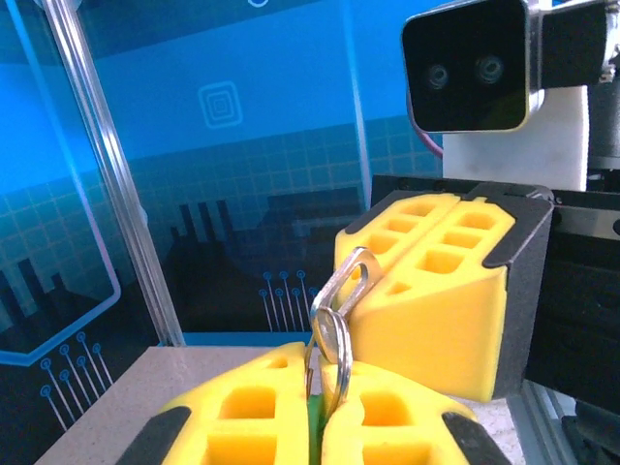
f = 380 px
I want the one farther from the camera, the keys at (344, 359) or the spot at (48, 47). the spot at (48, 47)
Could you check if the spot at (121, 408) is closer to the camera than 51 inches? yes
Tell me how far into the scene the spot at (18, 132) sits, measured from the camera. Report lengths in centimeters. 59.8 centimeters
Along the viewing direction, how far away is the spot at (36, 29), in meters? 0.636 meters
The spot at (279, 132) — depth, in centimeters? 66.7 centimeters
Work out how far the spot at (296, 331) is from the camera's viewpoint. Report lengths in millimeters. 812 millimeters
